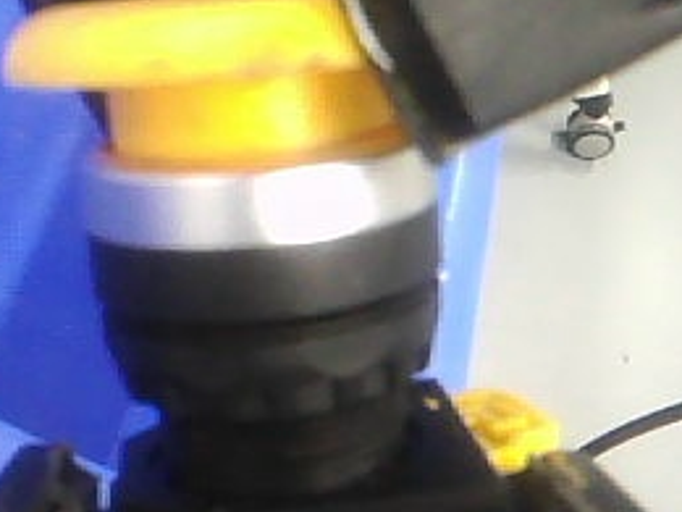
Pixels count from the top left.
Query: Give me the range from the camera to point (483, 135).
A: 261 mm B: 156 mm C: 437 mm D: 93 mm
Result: D: 93 mm
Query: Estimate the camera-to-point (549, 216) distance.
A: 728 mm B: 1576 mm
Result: B: 1576 mm
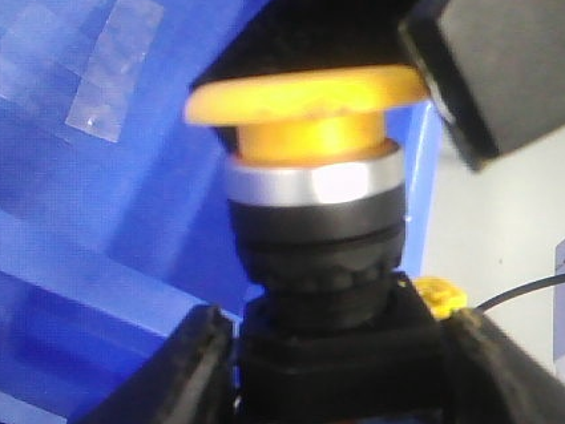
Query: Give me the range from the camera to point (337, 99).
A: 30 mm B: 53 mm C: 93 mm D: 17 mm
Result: C: 93 mm
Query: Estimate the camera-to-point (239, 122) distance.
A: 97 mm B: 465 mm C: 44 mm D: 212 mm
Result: A: 97 mm
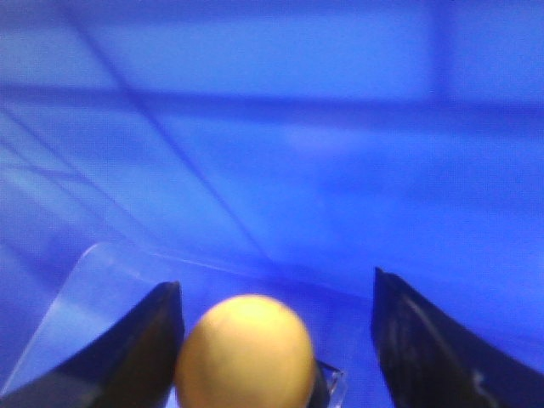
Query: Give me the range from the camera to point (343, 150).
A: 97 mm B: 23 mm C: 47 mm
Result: A: 97 mm
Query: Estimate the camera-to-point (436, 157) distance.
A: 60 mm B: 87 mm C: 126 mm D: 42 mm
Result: B: 87 mm
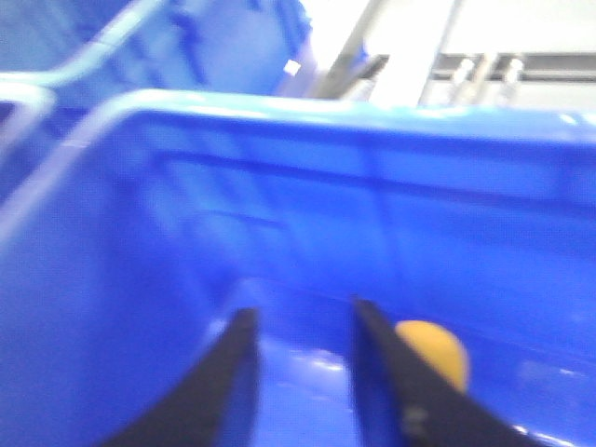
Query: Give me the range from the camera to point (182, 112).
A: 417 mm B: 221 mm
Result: B: 221 mm
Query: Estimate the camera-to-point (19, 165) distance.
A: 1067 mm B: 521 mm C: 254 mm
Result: C: 254 mm
